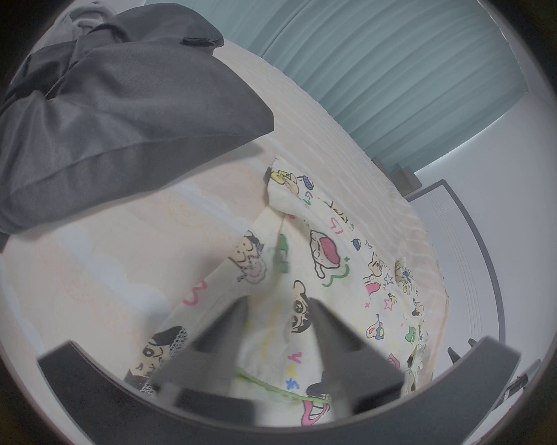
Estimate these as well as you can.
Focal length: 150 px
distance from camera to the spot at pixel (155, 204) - 82mm
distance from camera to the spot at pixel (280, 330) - 95mm
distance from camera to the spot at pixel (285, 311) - 104mm
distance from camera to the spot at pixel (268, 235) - 125mm
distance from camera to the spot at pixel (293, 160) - 211mm
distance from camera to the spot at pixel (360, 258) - 200mm
